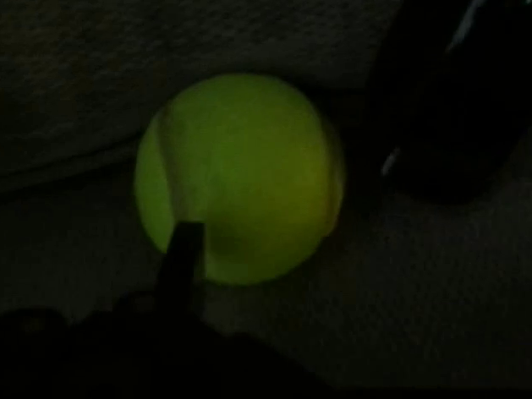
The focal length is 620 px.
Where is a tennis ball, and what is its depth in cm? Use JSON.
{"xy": [249, 167], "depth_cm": 16.1}
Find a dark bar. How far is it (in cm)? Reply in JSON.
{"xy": [518, 33], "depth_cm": 15.4}
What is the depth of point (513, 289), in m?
0.162
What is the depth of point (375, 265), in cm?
17.6
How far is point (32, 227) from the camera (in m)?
0.217
